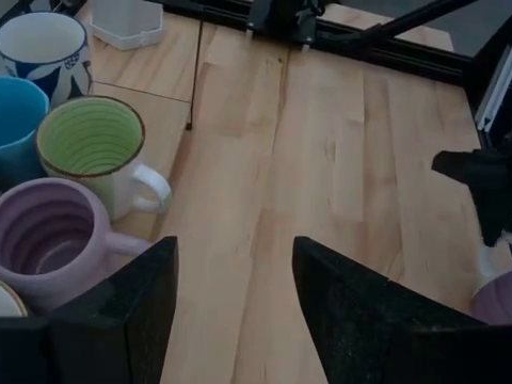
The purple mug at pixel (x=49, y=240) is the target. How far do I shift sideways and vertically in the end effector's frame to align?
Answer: left: 14.6cm / down: 8.0cm
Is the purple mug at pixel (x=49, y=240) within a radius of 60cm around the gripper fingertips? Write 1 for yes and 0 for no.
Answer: 1
